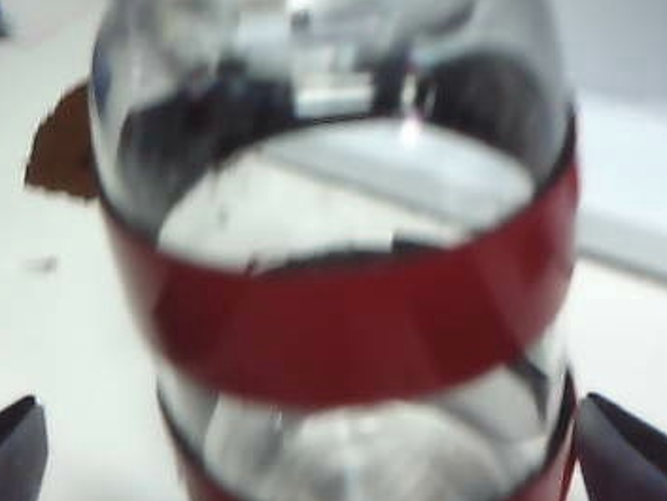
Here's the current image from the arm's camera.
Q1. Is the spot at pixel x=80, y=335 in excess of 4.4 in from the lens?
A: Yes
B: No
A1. A

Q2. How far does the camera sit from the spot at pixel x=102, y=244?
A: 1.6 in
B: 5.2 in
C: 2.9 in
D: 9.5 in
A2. D

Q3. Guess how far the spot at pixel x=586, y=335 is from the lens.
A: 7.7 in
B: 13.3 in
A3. A

